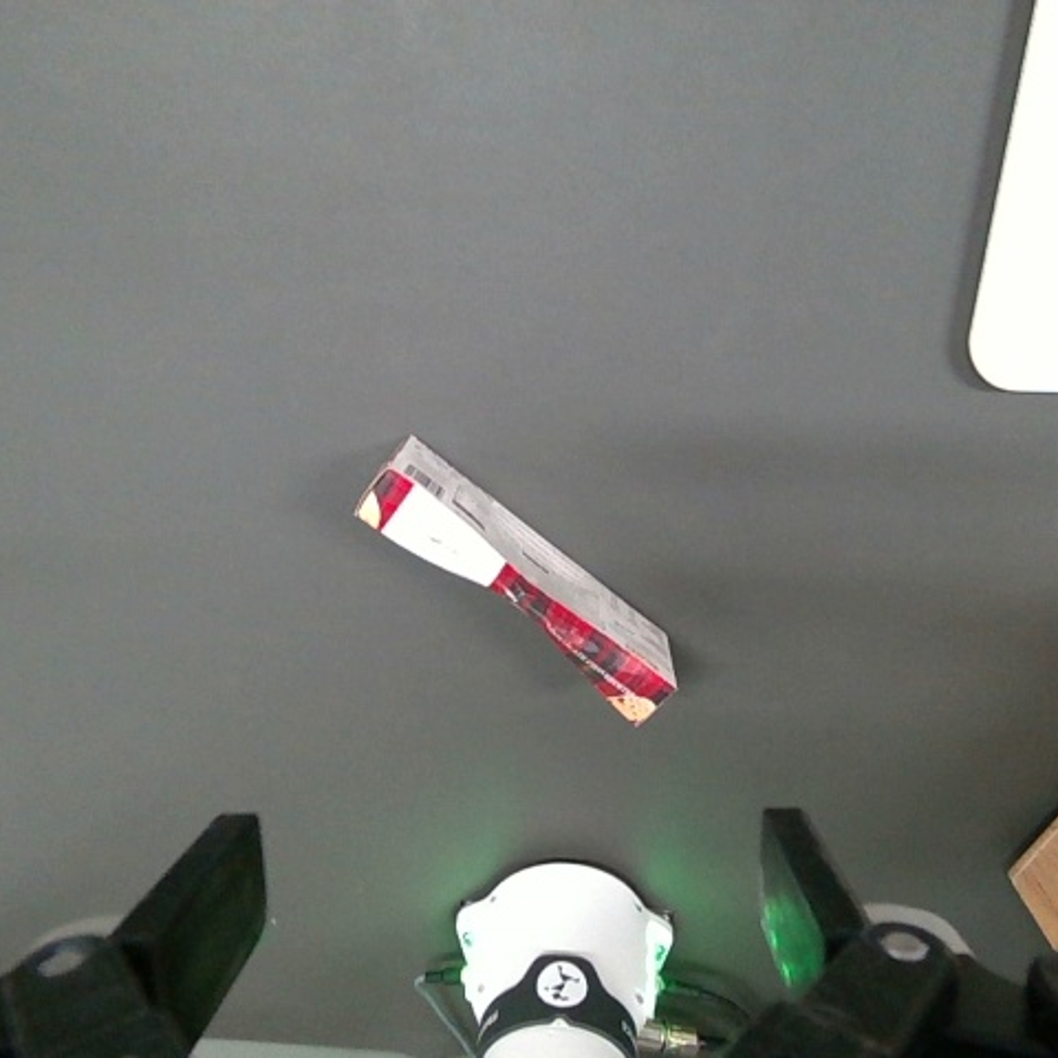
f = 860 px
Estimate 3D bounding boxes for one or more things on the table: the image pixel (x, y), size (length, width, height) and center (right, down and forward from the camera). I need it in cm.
- red and white box: [417, 499]; [23.3, 4.5, 8.8]; [0.0, 2.8, 57.7] cm

